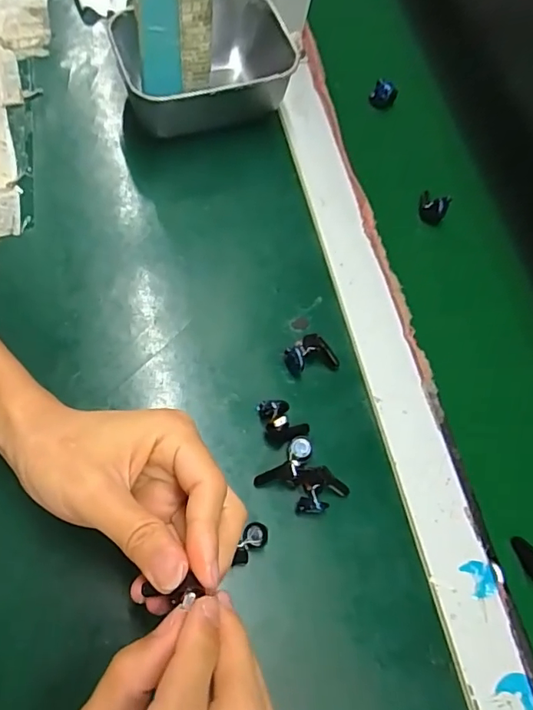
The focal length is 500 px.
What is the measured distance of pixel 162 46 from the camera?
16.38 inches

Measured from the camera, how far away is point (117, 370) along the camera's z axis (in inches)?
13.45

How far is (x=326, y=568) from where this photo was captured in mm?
300

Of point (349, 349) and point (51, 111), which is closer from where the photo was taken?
point (349, 349)

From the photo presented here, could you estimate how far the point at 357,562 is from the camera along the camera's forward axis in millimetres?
304

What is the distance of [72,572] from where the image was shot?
28.1 cm

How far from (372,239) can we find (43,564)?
34.5 centimetres

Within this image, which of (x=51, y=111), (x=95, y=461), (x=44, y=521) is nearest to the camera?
(x=95, y=461)

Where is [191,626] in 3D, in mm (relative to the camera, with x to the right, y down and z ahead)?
(-28, 103, 173)

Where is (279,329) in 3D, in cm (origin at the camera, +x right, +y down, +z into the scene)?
(0.6, -1.3, 38.3)

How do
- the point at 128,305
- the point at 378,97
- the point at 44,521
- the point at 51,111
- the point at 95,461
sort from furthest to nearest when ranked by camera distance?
1. the point at 378,97
2. the point at 51,111
3. the point at 128,305
4. the point at 44,521
5. the point at 95,461

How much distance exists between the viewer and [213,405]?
34.2 cm

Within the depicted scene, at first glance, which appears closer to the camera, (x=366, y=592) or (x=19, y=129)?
(x=366, y=592)

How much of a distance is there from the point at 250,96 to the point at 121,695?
1.401 ft

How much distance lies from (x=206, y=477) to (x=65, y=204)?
288 mm

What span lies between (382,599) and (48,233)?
1.149 feet

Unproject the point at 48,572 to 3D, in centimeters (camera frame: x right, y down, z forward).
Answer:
(-13.5, 13.5, 27.7)

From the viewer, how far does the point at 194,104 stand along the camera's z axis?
0.425 meters

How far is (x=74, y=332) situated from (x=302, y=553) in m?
0.218

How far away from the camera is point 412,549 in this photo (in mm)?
317

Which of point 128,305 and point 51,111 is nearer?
point 128,305

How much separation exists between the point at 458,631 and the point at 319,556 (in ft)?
0.299

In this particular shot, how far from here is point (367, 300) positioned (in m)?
0.414
